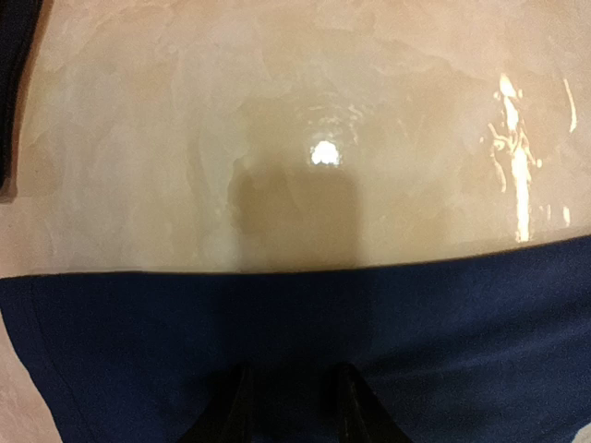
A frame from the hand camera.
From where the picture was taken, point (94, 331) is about 9.8 cm away.
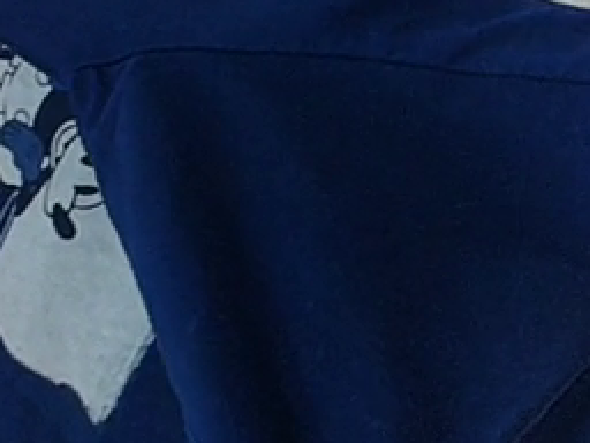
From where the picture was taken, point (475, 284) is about 25.4 cm away.
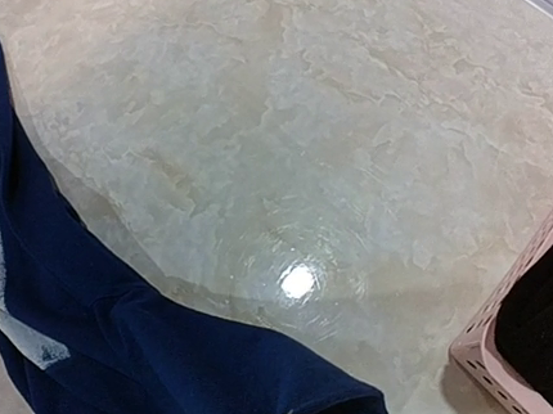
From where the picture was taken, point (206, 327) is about 26.2 cm away.
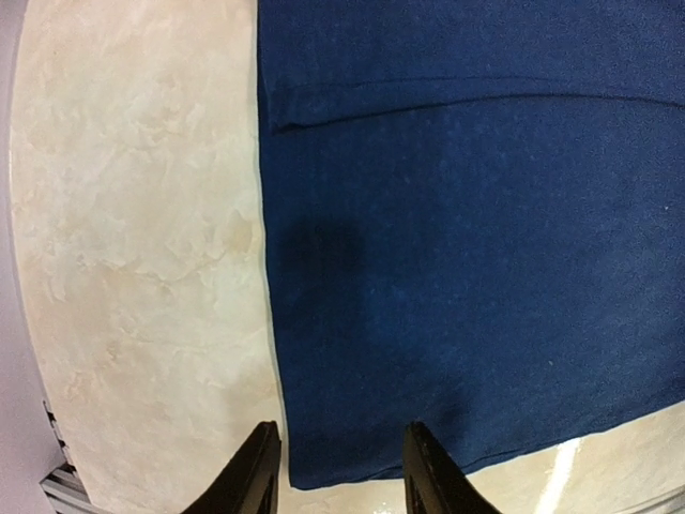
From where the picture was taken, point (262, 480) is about 7.3 cm away.
